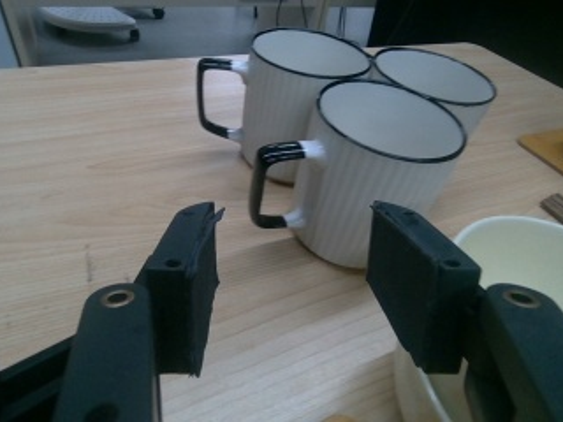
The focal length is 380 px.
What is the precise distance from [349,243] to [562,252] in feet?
0.341

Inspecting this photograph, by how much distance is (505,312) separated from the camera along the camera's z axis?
6.5cm

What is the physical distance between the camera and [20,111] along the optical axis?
322 millimetres

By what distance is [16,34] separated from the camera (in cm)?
117.7

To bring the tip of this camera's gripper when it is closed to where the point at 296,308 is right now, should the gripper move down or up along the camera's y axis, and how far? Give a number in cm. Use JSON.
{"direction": "down", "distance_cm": 5.1}

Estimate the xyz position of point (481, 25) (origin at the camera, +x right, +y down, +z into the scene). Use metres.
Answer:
(0.686, -0.641, 1.361)

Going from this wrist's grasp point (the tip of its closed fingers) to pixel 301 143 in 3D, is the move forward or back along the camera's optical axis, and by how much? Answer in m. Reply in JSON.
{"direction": "forward", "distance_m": 0.096}

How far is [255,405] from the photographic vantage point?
187 mm

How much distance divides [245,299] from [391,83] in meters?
0.168

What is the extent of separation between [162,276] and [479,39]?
1.610 metres

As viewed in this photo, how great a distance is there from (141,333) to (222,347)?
0.520 ft

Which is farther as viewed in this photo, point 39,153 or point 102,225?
point 39,153

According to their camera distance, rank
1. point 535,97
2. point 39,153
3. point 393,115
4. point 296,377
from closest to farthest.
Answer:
point 296,377
point 393,115
point 39,153
point 535,97

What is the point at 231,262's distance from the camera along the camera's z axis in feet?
0.811

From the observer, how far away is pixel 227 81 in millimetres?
424

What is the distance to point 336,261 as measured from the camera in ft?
0.831

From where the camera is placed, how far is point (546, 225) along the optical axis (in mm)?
185

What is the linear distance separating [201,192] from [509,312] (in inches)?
9.70

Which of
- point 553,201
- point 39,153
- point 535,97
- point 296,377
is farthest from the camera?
point 535,97

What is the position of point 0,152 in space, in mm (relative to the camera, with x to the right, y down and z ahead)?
(-220, -46, 282)

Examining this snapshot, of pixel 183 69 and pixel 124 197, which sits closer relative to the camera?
pixel 124 197

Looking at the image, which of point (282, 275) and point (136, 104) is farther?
point (136, 104)

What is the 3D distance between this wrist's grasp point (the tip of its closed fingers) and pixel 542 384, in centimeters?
7.2

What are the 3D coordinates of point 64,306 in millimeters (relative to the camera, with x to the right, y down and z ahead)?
(-121, 54, 204)

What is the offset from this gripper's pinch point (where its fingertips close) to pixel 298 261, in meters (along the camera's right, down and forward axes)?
(0.009, 0.026, 0.144)

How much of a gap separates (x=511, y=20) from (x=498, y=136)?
1.096 m

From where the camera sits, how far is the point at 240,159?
0.327 meters
